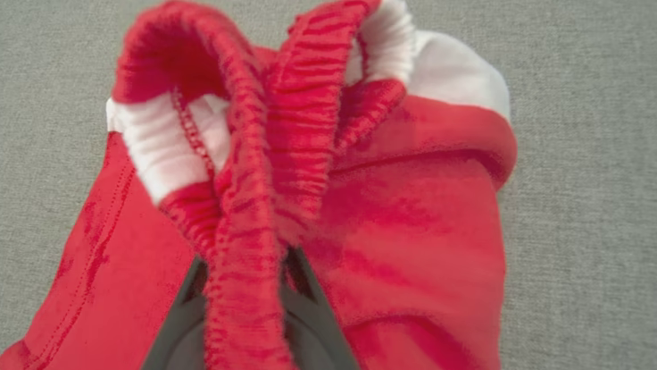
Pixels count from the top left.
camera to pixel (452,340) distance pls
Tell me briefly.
From where the picture was taken, pixel (452,340) is about 4.9 in away.
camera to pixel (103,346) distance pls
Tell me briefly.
From where the picture was taken, pixel (103,346) is about 6.4 in away.
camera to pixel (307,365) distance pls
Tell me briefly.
From where the picture was taken, pixel (307,365) is about 2.7 in away.
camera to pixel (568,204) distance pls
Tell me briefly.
From where the picture was taken, pixel (568,204) is about 7.6 in away.
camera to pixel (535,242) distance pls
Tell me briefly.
From where the picture was taken, pixel (535,242) is about 7.4 in away.
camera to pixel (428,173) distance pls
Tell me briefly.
From where the picture was taken, pixel (428,173) is about 5.3 in away.
